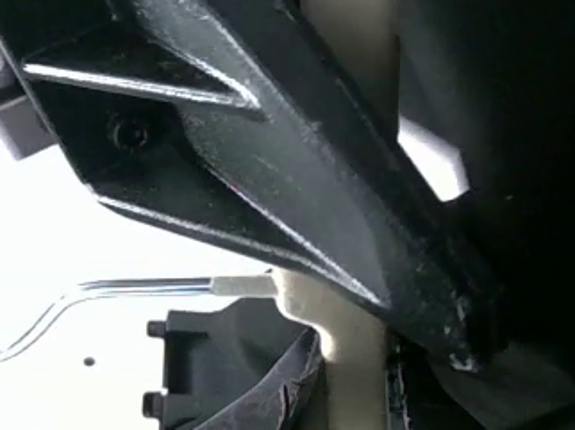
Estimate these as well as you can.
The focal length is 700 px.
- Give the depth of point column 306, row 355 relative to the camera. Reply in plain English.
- Maybe 12.2cm.
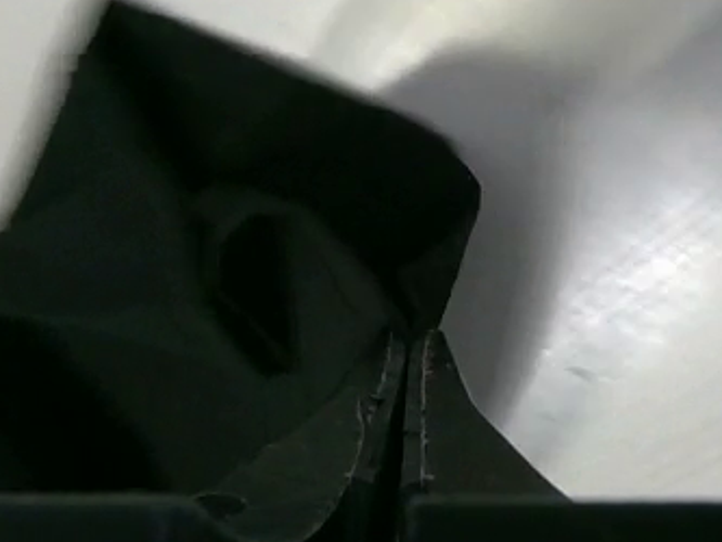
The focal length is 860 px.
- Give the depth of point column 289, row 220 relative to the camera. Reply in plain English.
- Maybe 19.6cm.
